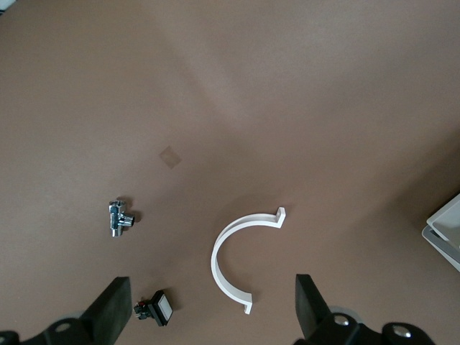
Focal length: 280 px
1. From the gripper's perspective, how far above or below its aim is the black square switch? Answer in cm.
19.1 down
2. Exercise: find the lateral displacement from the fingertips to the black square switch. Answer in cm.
11.7 left
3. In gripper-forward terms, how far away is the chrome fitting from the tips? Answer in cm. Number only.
27.3
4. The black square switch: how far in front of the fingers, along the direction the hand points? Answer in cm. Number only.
28.8
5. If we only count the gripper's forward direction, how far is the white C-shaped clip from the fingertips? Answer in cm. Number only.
28.4
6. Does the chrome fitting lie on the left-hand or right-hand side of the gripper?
left
